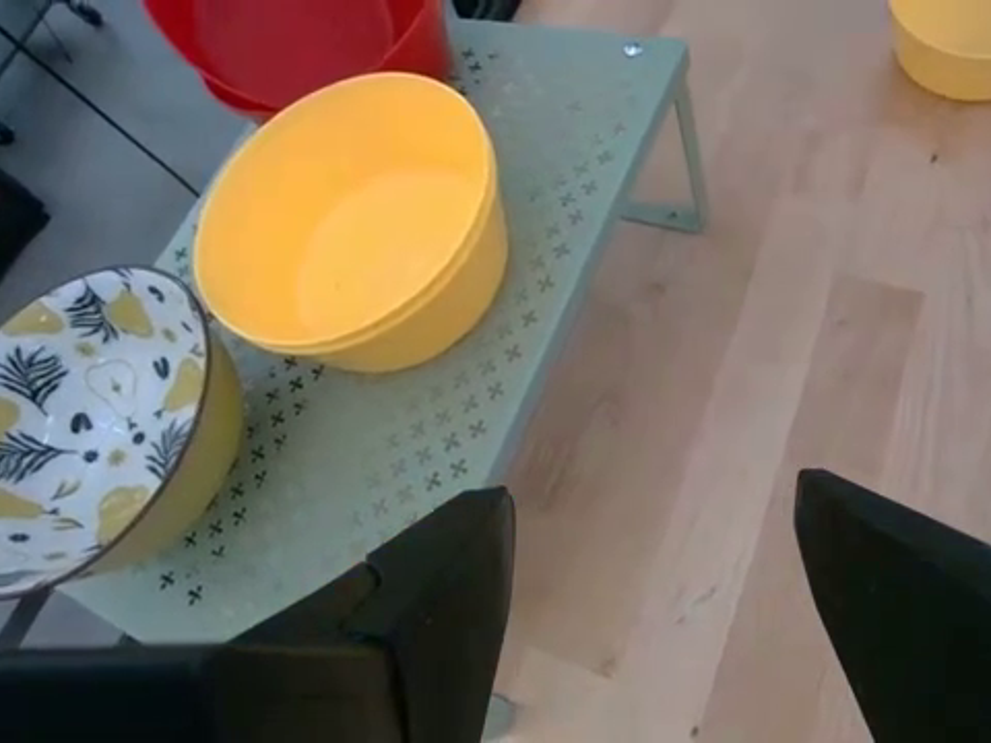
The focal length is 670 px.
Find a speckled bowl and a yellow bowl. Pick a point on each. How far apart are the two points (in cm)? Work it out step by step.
Speckled bowl: at (79, 444), depth ≈ 26.9 cm
Yellow bowl: at (349, 259), depth ≈ 27.2 cm
Difference across the image ≈ 13.3 cm
Depth difference = 27.2 - 26.9 = 0.3 cm
Total distance = √(difference across the image² + depth difference²) = √(13.3² + 0.3²) = 13.3 cm
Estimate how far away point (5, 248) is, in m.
1.859
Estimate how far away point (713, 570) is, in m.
0.337
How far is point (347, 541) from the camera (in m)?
0.240
